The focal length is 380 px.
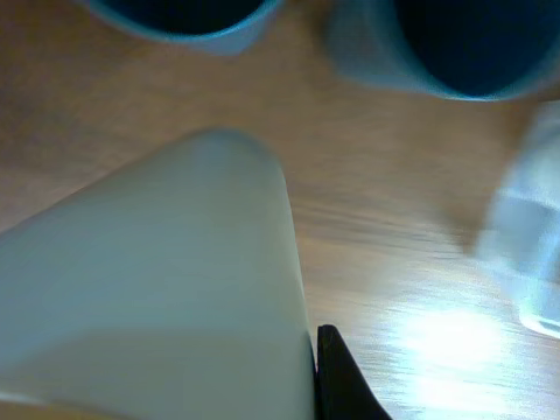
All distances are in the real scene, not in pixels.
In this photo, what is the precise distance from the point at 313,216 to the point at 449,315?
18.1 cm

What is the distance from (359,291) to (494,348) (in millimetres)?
174

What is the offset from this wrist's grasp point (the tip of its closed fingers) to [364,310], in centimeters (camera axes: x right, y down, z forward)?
(7.5, 6.5, 27.0)

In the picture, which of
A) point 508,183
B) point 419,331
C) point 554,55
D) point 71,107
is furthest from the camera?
point 419,331

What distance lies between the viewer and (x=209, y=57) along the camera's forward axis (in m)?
0.293

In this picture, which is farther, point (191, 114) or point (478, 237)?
point (478, 237)

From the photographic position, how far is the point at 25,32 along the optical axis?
11.13 inches

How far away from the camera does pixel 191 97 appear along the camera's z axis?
30.0cm

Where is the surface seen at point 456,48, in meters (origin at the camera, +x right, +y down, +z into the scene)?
(0.098, -0.090, 0.201)

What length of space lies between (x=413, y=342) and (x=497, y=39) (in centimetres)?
30.3

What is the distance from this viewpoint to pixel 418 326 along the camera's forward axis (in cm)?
37.4

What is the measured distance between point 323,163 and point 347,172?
0.072 ft

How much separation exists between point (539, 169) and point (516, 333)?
183mm

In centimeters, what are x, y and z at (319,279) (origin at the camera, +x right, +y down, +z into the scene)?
(3.7, 6.5, 35.2)

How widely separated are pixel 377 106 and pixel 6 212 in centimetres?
31.0

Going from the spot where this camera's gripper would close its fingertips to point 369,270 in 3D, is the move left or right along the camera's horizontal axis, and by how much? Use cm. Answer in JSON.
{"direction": "right", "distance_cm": 7.7}

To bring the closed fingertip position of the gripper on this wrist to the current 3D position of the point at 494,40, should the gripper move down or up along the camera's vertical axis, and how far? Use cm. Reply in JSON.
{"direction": "up", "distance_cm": 11.7}

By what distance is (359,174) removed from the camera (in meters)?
0.325

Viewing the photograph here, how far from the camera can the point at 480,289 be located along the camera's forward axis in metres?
0.366

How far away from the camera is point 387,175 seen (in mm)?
327

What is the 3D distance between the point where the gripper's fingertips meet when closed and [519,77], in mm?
138

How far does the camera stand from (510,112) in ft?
1.038

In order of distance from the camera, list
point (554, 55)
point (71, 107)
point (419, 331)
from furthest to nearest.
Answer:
point (419, 331) → point (71, 107) → point (554, 55)

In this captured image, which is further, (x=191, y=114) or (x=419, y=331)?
(x=419, y=331)

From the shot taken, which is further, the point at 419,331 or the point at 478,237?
the point at 419,331

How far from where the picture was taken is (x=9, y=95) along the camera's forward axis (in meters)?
0.294

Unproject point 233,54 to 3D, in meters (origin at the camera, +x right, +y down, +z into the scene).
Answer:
(-0.035, -0.119, 0.293)
